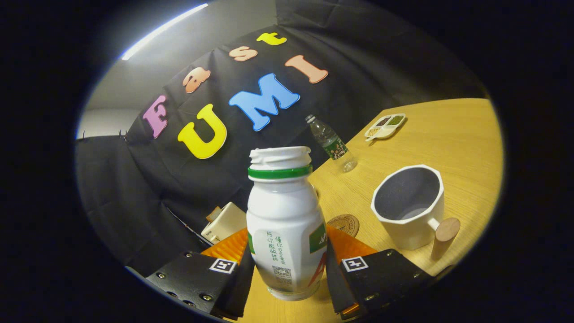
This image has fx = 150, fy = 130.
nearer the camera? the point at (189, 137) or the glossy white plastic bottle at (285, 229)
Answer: The glossy white plastic bottle at (285, 229) is nearer.
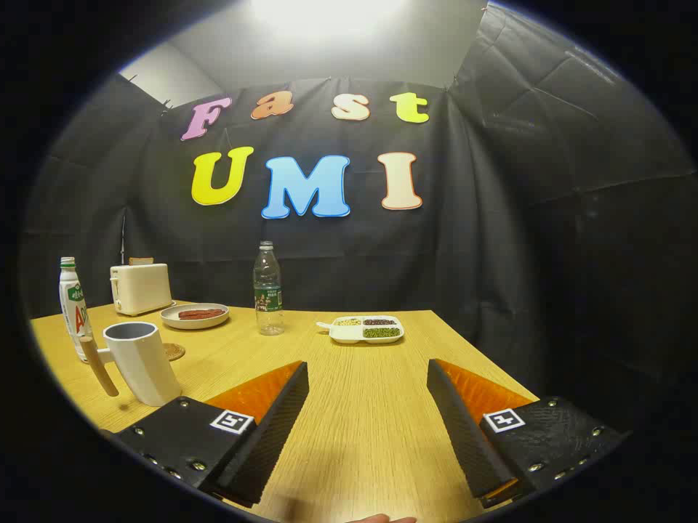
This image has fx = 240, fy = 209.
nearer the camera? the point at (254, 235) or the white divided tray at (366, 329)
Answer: The white divided tray at (366, 329) is nearer.
